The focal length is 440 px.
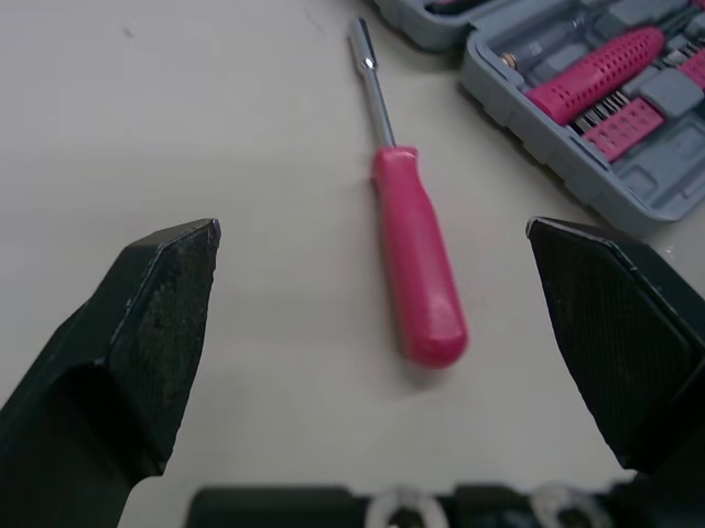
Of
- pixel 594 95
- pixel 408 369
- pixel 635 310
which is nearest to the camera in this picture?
pixel 635 310

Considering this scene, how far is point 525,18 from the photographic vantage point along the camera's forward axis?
8.33 inches

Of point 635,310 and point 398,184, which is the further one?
point 398,184

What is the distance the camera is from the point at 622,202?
176 millimetres

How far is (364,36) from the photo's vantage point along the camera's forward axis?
22.1 centimetres

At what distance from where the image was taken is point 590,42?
8.74 inches

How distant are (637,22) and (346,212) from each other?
19.5cm

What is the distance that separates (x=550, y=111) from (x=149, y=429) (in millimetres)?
191

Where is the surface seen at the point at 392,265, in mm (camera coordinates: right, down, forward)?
(14, 0, 155)

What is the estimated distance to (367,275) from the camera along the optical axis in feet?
0.53

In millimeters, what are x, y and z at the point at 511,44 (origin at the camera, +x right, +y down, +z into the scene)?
(77, -108, 209)

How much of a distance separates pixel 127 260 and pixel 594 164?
18.0 cm

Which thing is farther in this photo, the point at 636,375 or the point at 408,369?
the point at 408,369

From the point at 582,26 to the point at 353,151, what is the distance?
14.6 centimetres

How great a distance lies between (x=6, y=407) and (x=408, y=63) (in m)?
0.22

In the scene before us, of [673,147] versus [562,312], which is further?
[673,147]

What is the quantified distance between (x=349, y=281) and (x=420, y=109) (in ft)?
0.32

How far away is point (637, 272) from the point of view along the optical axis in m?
0.06

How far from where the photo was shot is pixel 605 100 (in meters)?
0.20

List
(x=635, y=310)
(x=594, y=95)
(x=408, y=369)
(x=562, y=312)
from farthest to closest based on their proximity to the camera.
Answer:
(x=594, y=95) → (x=408, y=369) → (x=562, y=312) → (x=635, y=310)

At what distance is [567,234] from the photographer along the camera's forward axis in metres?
0.08

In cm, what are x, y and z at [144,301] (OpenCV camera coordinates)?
(-3.0, 0.5, 6.2)

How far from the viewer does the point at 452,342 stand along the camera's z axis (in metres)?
0.14
